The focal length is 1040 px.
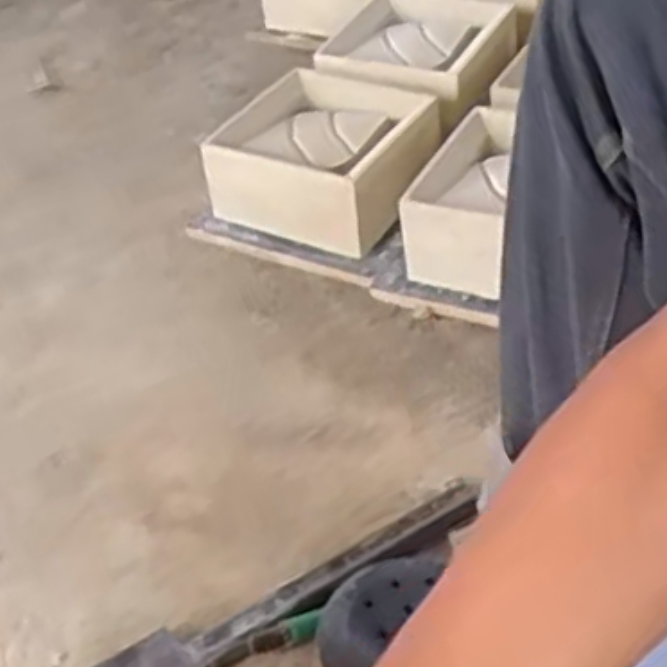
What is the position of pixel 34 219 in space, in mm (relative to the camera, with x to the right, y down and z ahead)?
(-368, -142, 1294)

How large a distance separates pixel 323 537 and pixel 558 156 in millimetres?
439

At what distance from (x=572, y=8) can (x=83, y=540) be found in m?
0.629

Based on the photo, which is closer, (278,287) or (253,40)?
(278,287)

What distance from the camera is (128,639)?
2.652 feet

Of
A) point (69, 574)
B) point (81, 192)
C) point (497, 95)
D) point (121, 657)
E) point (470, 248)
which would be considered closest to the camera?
point (121, 657)

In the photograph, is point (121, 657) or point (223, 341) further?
point (223, 341)

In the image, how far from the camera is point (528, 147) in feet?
1.860

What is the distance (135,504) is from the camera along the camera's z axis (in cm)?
93.0

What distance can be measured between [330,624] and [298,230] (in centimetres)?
59.1

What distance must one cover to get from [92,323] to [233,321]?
15.0 centimetres

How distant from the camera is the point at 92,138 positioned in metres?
1.503

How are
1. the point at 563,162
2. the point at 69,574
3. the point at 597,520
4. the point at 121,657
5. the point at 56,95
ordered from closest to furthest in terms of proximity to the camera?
the point at 597,520 < the point at 563,162 < the point at 121,657 < the point at 69,574 < the point at 56,95

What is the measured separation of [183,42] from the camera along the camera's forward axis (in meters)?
1.717

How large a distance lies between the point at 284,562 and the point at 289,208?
0.484m

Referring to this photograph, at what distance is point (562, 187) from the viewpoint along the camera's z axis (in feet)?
1.772

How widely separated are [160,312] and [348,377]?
0.236 meters

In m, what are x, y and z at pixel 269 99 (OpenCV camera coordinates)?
(-0.077, -0.282, 1.235)

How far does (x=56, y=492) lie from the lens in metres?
0.959

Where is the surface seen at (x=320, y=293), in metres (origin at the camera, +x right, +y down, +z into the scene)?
(-0.014, -0.045, 1.137)

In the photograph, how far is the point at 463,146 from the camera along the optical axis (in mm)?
1135

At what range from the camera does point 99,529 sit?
91.6cm

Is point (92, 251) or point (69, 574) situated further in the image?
point (92, 251)
